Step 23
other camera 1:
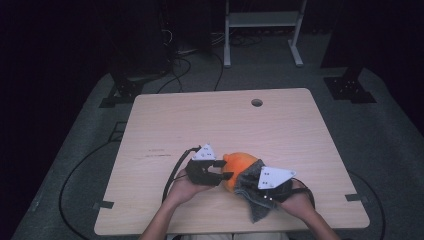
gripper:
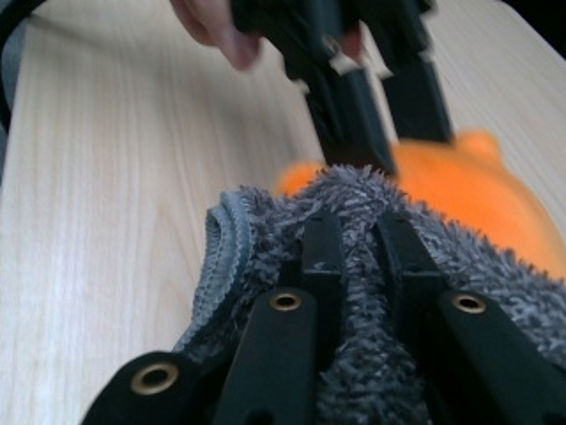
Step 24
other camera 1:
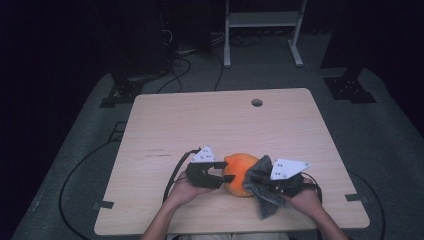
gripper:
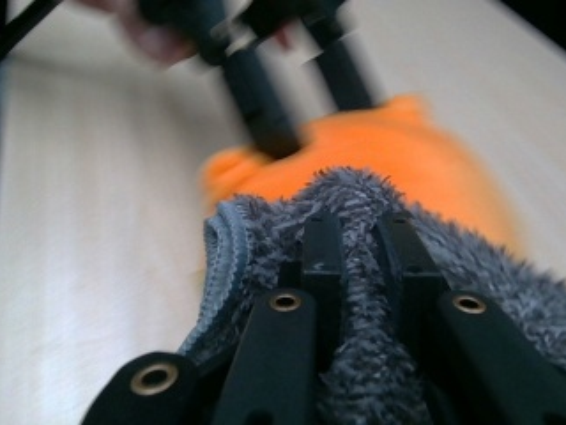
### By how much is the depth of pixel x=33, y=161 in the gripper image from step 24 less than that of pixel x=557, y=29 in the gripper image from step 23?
37.6 in

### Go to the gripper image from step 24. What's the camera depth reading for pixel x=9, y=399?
6.3 in

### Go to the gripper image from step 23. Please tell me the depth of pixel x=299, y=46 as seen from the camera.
4.8 in

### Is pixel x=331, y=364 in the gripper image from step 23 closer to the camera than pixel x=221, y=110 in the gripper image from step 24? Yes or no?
yes

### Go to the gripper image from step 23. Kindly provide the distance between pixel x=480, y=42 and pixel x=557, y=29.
42.4 in

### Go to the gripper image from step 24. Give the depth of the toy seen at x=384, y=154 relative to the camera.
4.9 in

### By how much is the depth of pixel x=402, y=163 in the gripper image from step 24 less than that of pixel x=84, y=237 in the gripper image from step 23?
2.6 in

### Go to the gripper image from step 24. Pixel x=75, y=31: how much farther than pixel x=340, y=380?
10.5 in

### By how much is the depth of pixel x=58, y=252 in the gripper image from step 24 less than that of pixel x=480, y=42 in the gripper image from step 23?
9.7 in

